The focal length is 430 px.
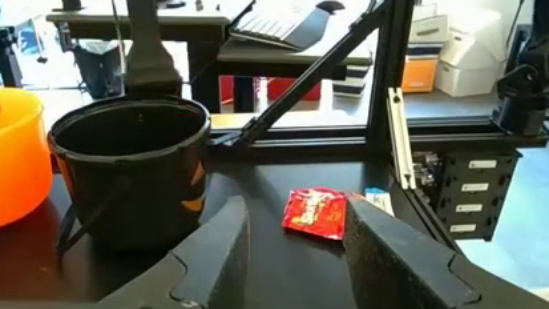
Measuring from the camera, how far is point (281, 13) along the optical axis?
1178 millimetres

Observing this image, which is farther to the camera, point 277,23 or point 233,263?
point 277,23

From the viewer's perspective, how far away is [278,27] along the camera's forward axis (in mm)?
1078

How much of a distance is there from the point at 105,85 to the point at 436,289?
2.98 m

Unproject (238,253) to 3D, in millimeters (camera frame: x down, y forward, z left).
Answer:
(21, 91, 8)

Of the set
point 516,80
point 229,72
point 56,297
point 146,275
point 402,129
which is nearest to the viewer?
point 146,275

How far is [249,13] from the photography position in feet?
3.75

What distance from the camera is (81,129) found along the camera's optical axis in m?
0.50

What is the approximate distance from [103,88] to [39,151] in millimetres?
2454

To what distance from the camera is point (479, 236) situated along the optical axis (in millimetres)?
789

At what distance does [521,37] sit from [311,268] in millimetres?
3264

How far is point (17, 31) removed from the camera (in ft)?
6.39

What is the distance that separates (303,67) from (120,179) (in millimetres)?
642

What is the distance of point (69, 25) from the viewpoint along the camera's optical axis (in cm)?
99.1

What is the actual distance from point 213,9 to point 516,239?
152.6 centimetres

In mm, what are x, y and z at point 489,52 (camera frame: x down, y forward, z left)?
(-734, 3186, -1544)

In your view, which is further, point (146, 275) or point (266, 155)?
point (266, 155)

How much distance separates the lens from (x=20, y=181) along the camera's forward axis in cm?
49.0

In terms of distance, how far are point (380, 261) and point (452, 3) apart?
11.724 feet

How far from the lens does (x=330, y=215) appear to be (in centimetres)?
52.6

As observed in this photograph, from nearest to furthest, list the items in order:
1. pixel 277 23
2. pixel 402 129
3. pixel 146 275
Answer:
pixel 146 275, pixel 402 129, pixel 277 23

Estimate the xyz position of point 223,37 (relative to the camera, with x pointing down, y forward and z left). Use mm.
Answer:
(-273, 1002, 120)

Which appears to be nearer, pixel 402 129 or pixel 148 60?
pixel 148 60
